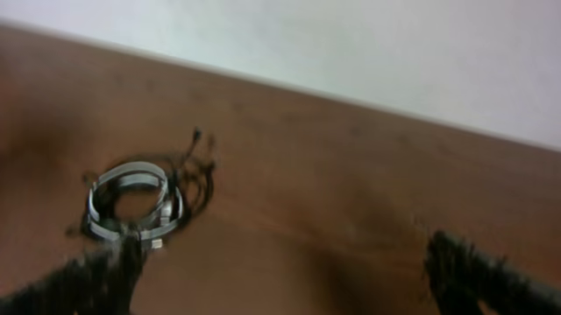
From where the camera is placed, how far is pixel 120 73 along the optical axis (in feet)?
2.037

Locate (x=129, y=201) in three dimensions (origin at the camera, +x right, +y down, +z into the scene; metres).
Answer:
(-0.216, 0.066, 0.412)

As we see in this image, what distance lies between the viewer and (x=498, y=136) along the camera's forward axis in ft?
1.827

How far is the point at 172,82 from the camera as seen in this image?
2.002 feet

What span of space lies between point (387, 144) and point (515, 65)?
9.67 inches

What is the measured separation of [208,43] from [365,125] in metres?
0.381

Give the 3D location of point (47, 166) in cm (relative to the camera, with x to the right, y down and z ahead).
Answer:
(-36.3, 1.7, 44.4)

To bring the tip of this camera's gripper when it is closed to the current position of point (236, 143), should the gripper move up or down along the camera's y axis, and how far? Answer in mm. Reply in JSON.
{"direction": "up", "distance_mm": 56}

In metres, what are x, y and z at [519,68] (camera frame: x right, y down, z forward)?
(0.412, -0.150, 0.481)

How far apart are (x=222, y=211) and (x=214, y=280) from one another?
97 millimetres

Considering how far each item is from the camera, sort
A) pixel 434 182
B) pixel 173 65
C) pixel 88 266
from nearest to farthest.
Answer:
pixel 88 266 → pixel 434 182 → pixel 173 65

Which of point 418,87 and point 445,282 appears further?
point 418,87

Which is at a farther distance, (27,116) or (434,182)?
(27,116)

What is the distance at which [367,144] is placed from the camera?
52.0cm

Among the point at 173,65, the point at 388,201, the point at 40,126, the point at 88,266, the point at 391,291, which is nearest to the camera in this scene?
the point at 88,266

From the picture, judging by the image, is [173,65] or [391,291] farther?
[173,65]

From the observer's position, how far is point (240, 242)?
0.381 metres

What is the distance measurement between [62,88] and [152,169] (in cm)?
32.1

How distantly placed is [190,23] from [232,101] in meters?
0.196

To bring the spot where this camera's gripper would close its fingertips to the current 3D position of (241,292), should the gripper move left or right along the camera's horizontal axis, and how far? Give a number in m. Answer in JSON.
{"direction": "left", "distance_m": 0.043}

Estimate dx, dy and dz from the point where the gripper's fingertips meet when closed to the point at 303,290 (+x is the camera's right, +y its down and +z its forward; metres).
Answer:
(0.032, 0.129, 0.251)

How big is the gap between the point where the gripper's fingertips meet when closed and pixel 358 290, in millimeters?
303

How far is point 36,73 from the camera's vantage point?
60.5 centimetres

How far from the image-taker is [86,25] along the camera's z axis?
0.685 m

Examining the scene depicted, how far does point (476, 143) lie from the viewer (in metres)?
0.539

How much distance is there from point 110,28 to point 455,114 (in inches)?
31.33

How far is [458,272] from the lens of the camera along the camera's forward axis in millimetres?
74
